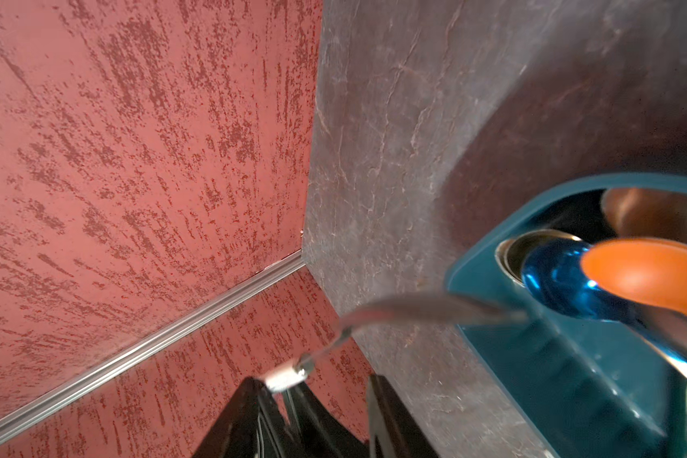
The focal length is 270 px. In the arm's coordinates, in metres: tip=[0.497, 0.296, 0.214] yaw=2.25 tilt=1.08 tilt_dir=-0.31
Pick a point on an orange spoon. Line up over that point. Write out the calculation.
Orange spoon: pixel (630, 276)
Where the gripper would land: (606, 171)
Offset right in the picture ~ 0.040 m
Offset up in the picture ~ -0.006 m
Picture right, in the arm's axes = (cos(yaw), sin(yaw)) = (cos(2.25), sin(2.25)) = (-0.628, 0.778)
Picture up, in the arm's axes = (-sin(yaw), cos(yaw)) = (-0.778, -0.628)
Move = offset right * picture right + offset up * picture up = 0.040 * (-0.628, 0.778) + (-0.006) * (-0.778, -0.628) = (-0.020, 0.035) m
Goal = tip + move = (0.497, 0.296) + (-0.020, 0.035) = (0.477, 0.331) m
Distance to move = sqrt((-0.020)**2 + 0.035**2) = 0.040 m
Lined up to begin with (within 0.02 m)? 0.040 >= 0.02, so no
